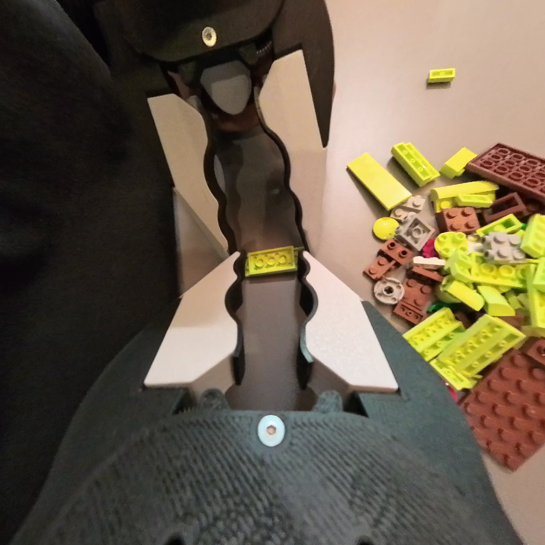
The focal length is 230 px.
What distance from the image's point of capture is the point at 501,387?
0.110 meters

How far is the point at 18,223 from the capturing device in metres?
0.118

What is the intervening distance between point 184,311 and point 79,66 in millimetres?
173

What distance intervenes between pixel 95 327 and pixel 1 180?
8.6 cm

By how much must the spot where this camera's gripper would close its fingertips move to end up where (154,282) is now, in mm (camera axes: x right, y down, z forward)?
(-80, 21, 2)

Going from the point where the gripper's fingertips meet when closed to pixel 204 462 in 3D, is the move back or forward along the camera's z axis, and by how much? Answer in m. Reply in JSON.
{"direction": "back", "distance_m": 0.107}

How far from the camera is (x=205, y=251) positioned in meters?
0.175

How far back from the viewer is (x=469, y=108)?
160 millimetres

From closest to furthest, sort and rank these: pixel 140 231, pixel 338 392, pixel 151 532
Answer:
1. pixel 151 532
2. pixel 338 392
3. pixel 140 231

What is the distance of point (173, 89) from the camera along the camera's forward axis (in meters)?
0.110

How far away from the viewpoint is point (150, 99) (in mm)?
108

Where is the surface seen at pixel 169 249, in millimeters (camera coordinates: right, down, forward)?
(-77, -17, 171)

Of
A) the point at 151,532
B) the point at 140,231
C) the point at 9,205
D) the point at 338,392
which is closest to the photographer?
the point at 151,532

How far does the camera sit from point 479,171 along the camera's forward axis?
137 millimetres

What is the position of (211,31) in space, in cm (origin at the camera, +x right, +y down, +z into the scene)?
(-2.5, -9.9, 9.4)

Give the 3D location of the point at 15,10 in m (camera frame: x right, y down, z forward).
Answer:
(-0.133, -0.136, 0.119)

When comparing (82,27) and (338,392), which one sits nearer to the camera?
(338,392)

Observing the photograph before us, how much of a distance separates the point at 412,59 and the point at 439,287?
0.184 metres

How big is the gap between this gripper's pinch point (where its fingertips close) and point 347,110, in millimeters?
131

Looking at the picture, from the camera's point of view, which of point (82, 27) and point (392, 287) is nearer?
point (392, 287)

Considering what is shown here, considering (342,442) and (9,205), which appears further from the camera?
(9,205)

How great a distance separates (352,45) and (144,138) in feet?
0.657

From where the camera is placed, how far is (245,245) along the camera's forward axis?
17.0 centimetres

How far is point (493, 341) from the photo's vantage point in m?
0.109

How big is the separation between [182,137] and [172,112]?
0.036 feet

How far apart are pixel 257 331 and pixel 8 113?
0.578 feet

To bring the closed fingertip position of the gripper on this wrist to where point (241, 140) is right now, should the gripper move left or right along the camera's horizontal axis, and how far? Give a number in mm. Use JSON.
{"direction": "left", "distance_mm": 26}
